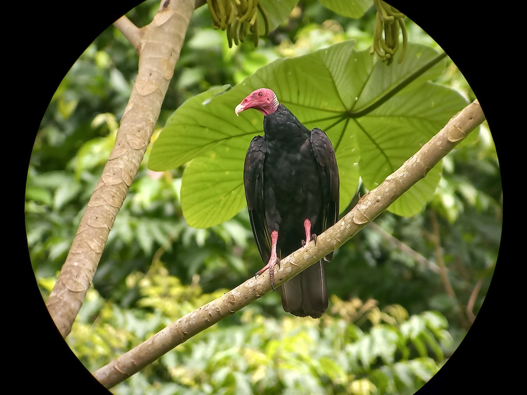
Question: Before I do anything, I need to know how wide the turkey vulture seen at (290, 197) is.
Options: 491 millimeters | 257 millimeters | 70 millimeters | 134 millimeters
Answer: 257 millimeters

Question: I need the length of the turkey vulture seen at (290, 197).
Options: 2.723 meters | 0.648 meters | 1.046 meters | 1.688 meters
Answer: 0.648 meters

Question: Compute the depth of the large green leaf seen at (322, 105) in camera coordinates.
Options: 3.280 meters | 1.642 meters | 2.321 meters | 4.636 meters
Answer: 2.321 meters

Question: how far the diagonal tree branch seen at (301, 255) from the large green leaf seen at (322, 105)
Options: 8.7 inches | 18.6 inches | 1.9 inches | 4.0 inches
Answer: 18.6 inches

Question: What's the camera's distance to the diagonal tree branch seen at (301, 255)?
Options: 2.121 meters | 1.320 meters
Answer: 2.121 meters

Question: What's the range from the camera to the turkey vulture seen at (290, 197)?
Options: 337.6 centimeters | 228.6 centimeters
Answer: 228.6 centimeters

